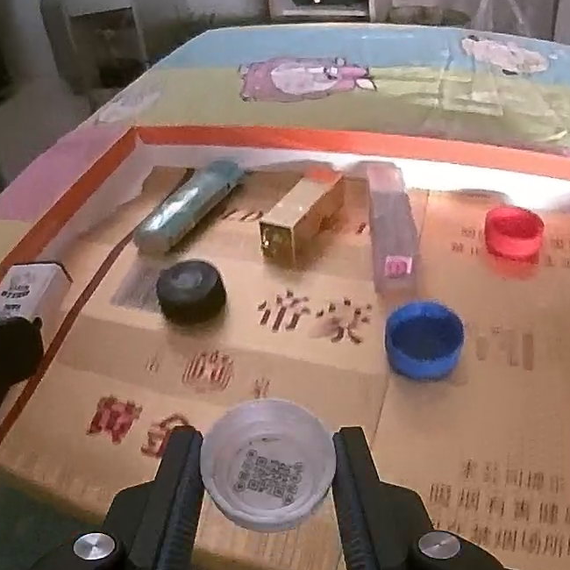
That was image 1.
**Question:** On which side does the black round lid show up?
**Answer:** left

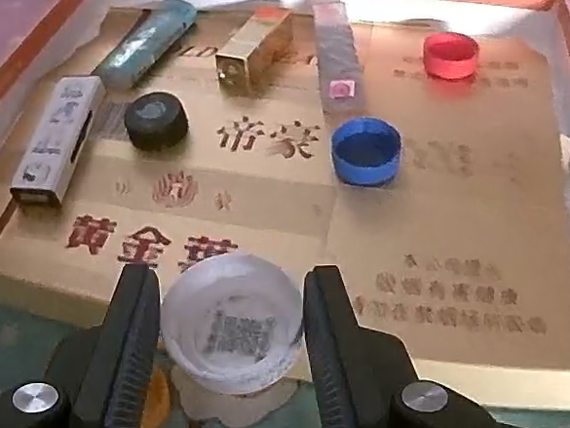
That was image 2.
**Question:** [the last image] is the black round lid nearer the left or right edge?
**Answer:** left

